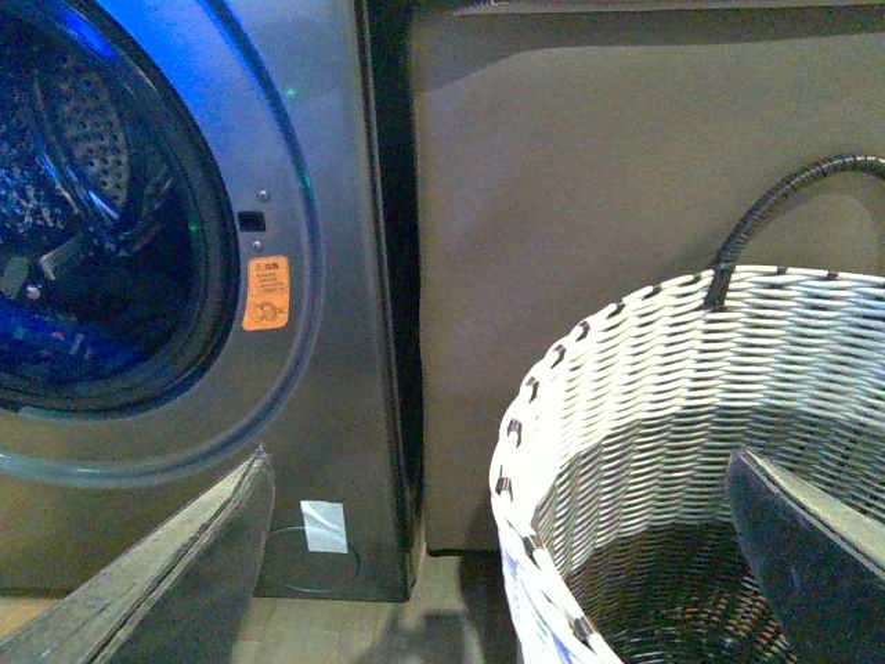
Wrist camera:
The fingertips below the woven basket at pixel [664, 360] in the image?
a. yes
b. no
a
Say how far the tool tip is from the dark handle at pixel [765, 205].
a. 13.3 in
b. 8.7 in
a
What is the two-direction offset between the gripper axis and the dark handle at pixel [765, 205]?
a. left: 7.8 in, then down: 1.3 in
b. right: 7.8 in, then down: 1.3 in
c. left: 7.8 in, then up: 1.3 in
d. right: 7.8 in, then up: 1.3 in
b
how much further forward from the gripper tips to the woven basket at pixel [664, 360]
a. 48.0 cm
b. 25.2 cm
b
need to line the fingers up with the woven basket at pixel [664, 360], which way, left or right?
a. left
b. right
b
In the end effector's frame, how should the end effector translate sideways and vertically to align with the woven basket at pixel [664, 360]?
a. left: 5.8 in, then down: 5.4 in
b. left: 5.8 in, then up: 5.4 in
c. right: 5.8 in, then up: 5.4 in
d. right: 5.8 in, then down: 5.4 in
d
